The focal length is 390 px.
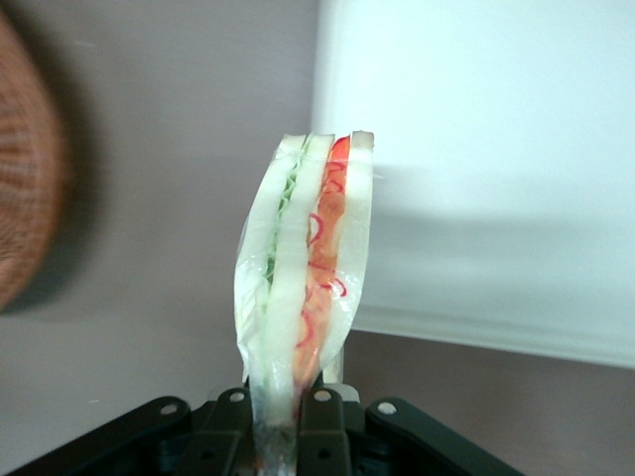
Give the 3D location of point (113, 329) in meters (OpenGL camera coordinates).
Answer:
(-0.191, -0.080, -0.353)

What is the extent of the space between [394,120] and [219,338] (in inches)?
9.25

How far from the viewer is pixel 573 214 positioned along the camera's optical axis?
279 mm

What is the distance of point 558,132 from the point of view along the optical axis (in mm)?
267

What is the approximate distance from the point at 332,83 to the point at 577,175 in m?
0.19

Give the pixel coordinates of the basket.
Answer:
(30, 169)

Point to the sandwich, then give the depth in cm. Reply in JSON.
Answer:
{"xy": [303, 297], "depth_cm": 12.5}

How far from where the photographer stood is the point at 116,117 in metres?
0.30

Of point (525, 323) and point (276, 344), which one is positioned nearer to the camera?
point (276, 344)

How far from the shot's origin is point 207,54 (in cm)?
28.3

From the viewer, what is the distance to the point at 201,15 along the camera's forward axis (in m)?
0.28

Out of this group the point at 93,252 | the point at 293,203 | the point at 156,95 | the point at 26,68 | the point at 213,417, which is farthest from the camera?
the point at 93,252

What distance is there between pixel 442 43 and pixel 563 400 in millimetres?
298

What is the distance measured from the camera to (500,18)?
25.4 centimetres

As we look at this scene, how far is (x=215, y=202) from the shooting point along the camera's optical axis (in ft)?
1.02

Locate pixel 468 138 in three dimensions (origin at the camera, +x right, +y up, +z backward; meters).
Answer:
(0.107, 0.075, -0.276)

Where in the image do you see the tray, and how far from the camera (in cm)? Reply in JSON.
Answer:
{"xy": [476, 169], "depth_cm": 28.0}

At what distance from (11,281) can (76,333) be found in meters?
0.09

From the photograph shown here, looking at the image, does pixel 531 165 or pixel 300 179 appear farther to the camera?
pixel 531 165

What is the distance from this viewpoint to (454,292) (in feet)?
1.00
